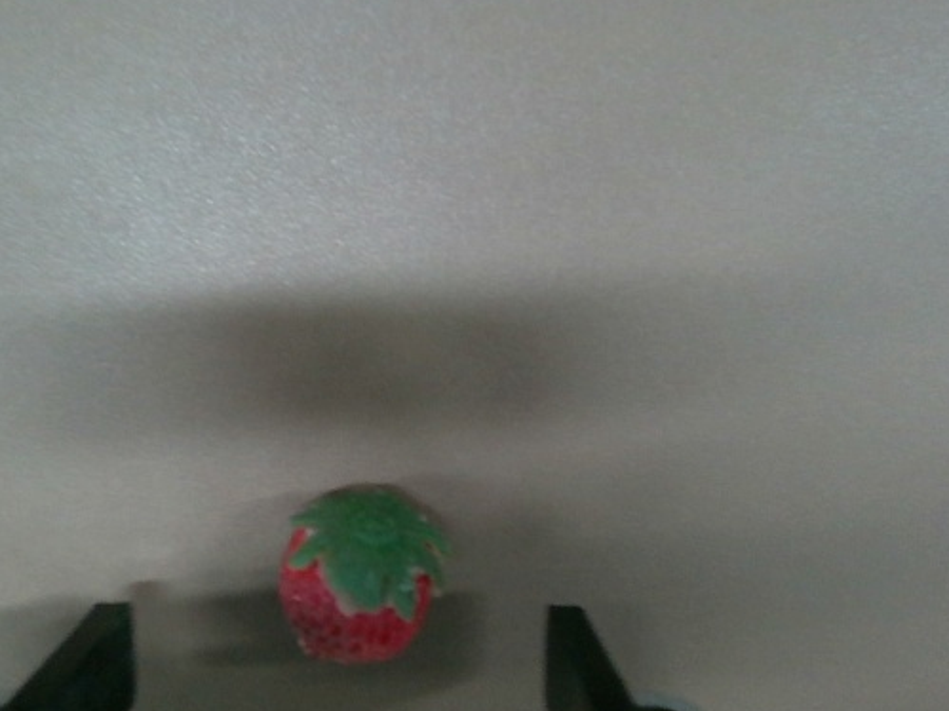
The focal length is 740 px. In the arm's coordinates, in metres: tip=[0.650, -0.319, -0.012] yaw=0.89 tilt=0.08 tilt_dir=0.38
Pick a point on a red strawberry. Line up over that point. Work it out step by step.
Red strawberry: pixel (362, 575)
Going straight down, the gripper lands at: (340, 625)
Gap right in the picture ≈ 0.004 m
Gap up in the picture ≈ 0.022 m
Picture right, in the arm's axes = (cos(yaw), sin(yaw)) = (cos(0.89), sin(0.89)) = (0.629, 0.777)
Picture up, in the arm's axes = (-sin(yaw), cos(yaw)) = (-0.777, 0.629)
Move = gap right × picture right + gap up × picture up = 0.004 × (0.629, 0.777) + 0.022 × (-0.777, 0.629) = (-0.015, 0.017) m
Goal = tip + move = (0.650, -0.319) + (-0.015, 0.017) = (0.635, -0.302) m
Distance to move = √((-0.015)² + 0.017²) = 0.023 m
Lined up to begin with (within 0.02 m)? 0.023 ≥ 0.02, so no
